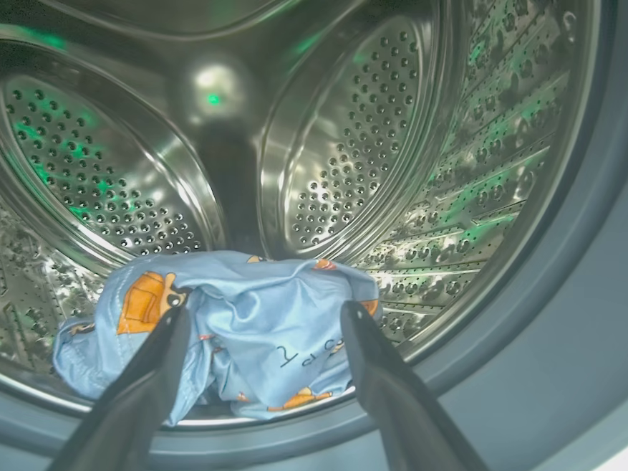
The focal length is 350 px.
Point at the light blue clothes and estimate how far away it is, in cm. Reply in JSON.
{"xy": [246, 337], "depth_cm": 17.8}
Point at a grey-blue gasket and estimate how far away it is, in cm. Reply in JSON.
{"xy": [604, 287], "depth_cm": 11.7}
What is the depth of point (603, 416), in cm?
10.8
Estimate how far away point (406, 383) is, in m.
0.075
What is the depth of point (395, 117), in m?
0.407
